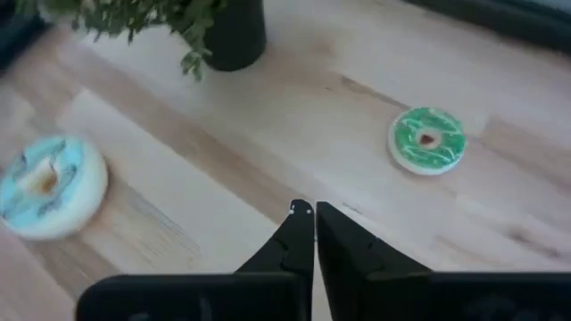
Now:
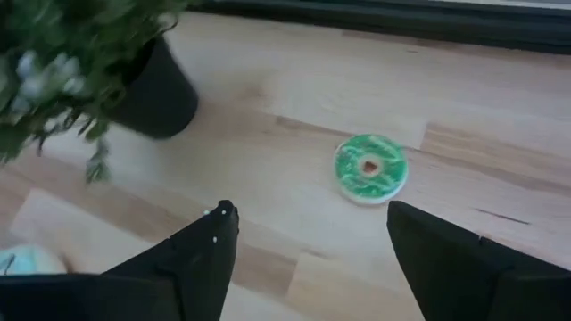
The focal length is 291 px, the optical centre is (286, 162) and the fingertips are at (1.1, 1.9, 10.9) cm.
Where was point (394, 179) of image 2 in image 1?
[454, 153]
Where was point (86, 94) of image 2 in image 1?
out of view
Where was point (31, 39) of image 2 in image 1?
out of view
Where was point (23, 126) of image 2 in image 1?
[135, 6]
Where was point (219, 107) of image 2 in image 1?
[286, 55]
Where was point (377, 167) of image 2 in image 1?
[435, 140]
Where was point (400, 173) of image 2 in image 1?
[460, 147]
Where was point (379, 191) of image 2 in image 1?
[440, 161]
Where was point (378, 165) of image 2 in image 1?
[436, 138]
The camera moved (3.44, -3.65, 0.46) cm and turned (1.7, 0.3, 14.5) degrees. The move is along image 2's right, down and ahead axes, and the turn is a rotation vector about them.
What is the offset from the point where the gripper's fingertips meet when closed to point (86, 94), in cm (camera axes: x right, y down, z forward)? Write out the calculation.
In image 1: out of view, so can't triangulate
Estimated depth ≈ 14.1 cm
Right of the camera = (x - centre x) × depth / focal length = (86 - 286) × 14.1 / 291 = -9.7 cm
Down from the camera = (y - centre y) × depth / focal length = (94 - 162) × 14.1 / 291 = -3.3 cm
From the fingertips = (right, down, depth) - fingertips = (-9.7, -3.3, 14.1) - (1.1, 1.9, 10.9) = (-10.8, -5.2, 3.2) cm
Between the fingers? no
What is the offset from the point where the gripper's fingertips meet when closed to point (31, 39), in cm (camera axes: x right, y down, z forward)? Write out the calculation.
In image 1: out of view, so can't triangulate
Estimated depth ≈ 12.1 cm
Right of the camera = (x - centre x) × depth / focal length = (31 - 286) × 12.1 / 291 = -10.6 cm
Down from the camera = (y - centre y) × depth / focal length = (39 - 162) × 12.1 / 291 = -5.1 cm
From the fingertips = (right, down, depth) - fingertips = (-10.6, -5.1, 12.1) - (1.1, 1.9, 10.9) = (-11.7, -7.0, 1.2) cm
Between the fingers? no
